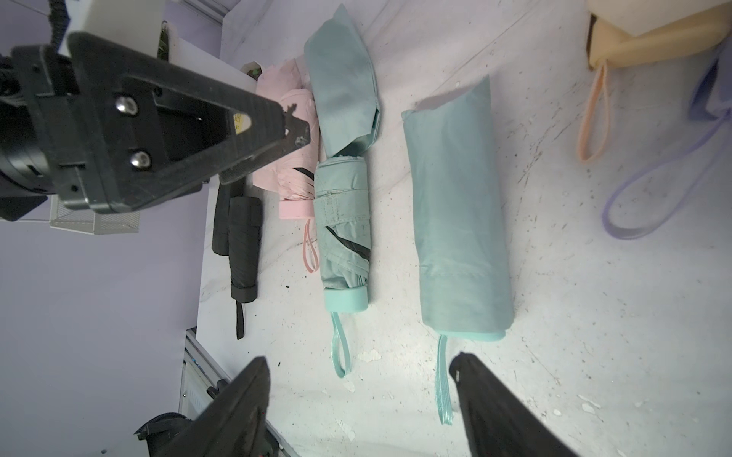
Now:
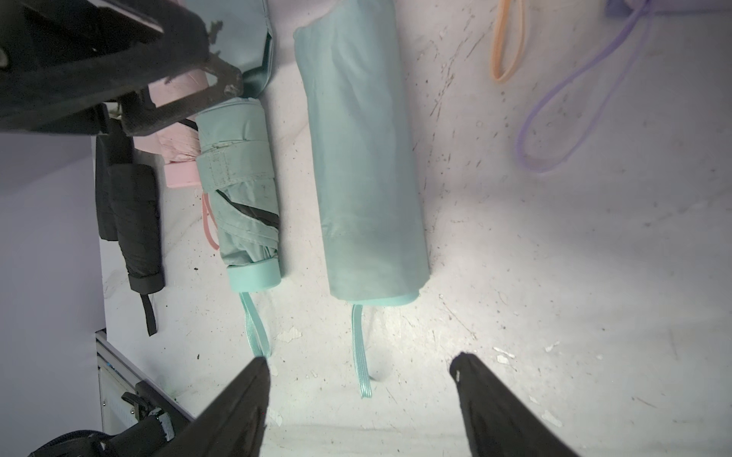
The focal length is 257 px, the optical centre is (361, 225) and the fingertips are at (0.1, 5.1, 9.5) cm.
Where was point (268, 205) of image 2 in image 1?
[365, 241]
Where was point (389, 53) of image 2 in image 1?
[488, 136]
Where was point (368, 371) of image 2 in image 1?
[450, 400]
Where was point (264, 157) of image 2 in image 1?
[365, 202]
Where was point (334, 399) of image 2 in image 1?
[409, 423]
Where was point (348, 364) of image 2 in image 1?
[426, 391]
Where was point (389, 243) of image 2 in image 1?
[483, 286]
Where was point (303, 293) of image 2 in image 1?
[386, 320]
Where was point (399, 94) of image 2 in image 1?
[494, 166]
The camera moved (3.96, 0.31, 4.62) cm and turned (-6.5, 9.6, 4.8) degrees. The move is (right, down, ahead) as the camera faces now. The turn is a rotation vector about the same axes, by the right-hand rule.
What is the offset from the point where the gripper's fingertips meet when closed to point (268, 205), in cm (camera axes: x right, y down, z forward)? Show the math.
In image 1: (365, 241)
Lens distortion: small
Corrected for the turn = (365, 241) rotated by (6.5, -9.6, -4.8) degrees = (322, 213)
Parallax in x = 322 - 268 = 54 px
Pixels from centre = 322 - 361 = -39 px
Depth = (focal length * move right - pixels from centre * move ahead) / parallax = (257 * 3.96 - (-39) * 4.62) / 54 = (1017.72 - (-180.18)) / 54 = 1197.9 / 54 = 22.2 cm
Right of the camera = (x - centre x) * depth / focal length = (268 - 361) * 22.2 / 257 = -8.0 cm
Down from the camera = (y - centre y) * depth / focal length = (205 - 225) * 22.2 / 257 = -1.7 cm
From the fingertips = (right, down, depth) - fingertips = (-8.0, -1.7, 22.2) - (0.1, 5.1, 9.5) = (-8.1, -6.8, 12.7) cm
Would closing now pinch that exact spot? no
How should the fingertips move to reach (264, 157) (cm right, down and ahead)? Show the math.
In image 1: (365, 202)
Lens distortion: small
Corrected for the turn = (365, 202) rotated by (6.5, -9.6, -4.8) degrees = (318, 173)
Parallax in x = 318 - 264 = 54 px
Pixels from centre = 318 - 361 = -43 px
Depth = (focal length * move right - pixels from centre * move ahead) / parallax = (257 * 3.96 - (-43) * 4.62) / 54 = (1017.72 - (-198.66)) / 54 = 1216.38 / 54 = 22.5 cm
Right of the camera ~ -8.5 cm
Down from the camera ~ -5.6 cm
From the fingertips = (right, down, depth) - fingertips = (-8.5, -5.6, 22.5) - (0.1, 5.1, 9.5) = (-8.6, -10.7, 13.0) cm
Would closing now pinch that exact spot? no
